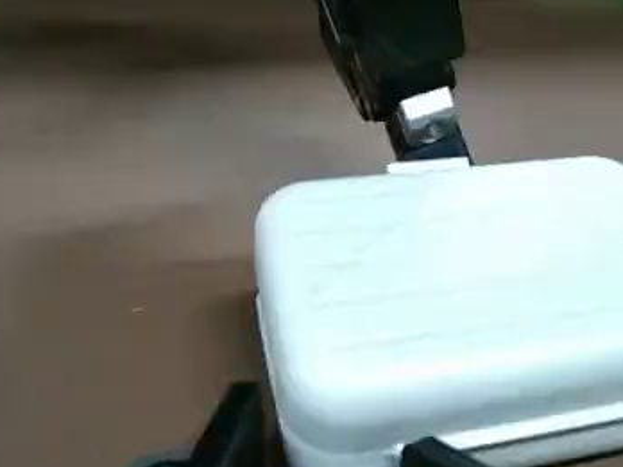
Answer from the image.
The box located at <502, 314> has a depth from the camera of 14.1 cm.
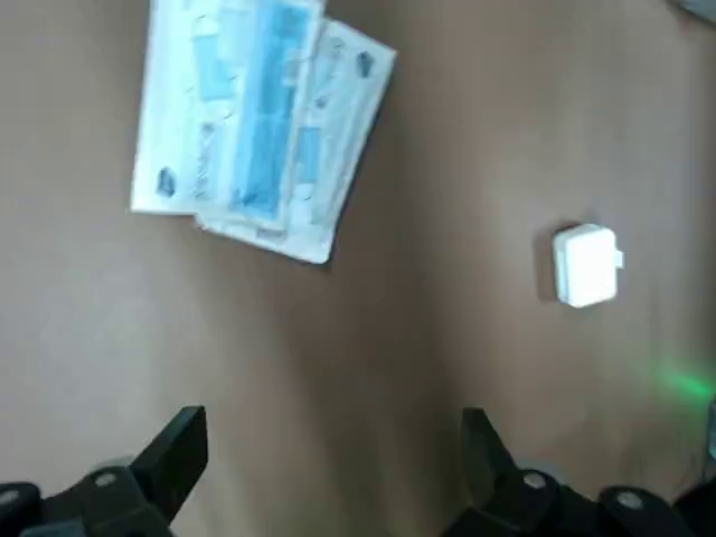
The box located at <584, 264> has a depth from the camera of 60.1 cm.
